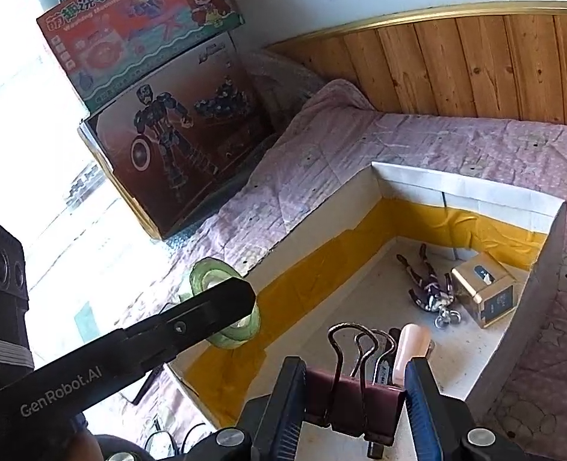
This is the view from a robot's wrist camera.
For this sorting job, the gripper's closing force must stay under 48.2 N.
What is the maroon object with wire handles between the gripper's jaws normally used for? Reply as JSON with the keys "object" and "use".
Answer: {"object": "binder clip", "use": "holding sheets of paper together"}
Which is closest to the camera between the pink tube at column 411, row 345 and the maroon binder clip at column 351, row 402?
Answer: the maroon binder clip
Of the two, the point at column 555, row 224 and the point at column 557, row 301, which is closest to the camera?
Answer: the point at column 555, row 224
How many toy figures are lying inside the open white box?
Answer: One toy figure
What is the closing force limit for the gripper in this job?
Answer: The gripper's closing force must stay under 48.2 N.
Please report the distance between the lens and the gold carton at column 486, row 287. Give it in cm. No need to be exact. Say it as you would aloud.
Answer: thirty centimetres
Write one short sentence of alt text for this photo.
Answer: A gripper works over an open white box holding a few small items on a patterned cloth.
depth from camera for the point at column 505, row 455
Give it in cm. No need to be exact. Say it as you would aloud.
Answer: six centimetres
